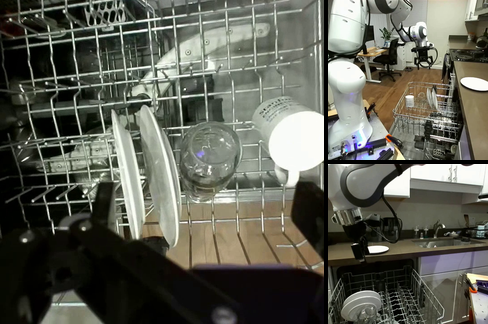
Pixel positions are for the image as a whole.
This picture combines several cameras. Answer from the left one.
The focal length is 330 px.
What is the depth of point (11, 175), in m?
0.603
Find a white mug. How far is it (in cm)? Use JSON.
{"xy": [298, 139], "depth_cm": 41.9}
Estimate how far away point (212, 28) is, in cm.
54.2
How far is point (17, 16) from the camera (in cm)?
55.1
